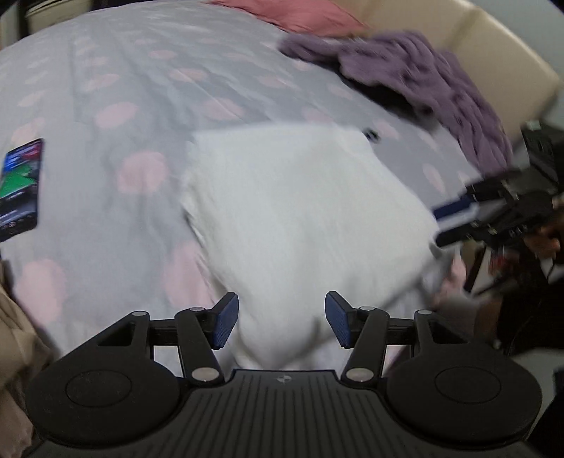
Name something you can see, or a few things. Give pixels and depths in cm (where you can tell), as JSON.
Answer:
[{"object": "phone", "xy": [21, 190]}, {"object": "purple garment", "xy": [423, 81], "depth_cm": 55.8}, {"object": "folded white garment", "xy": [300, 218]}]

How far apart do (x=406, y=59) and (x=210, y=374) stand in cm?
83.2

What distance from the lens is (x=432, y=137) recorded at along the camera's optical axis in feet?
2.00

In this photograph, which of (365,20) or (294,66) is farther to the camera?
(365,20)

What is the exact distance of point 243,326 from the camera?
20.8cm

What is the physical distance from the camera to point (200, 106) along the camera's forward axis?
38.8 cm

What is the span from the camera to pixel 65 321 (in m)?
0.18

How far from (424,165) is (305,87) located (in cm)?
31.7

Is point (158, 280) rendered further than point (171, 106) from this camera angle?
No

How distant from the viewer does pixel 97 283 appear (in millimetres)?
212

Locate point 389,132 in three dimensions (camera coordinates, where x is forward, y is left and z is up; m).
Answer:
(0.527, -0.236, 0.232)

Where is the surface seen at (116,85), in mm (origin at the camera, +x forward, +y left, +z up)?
(375, 327, 294)

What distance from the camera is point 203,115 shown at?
1.240 feet

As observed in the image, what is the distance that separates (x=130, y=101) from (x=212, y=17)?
0.76m

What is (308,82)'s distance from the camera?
1.801 ft

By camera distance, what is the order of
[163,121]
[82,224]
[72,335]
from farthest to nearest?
[163,121] → [82,224] → [72,335]

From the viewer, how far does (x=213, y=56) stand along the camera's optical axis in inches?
20.52

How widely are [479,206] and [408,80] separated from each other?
0.47 metres
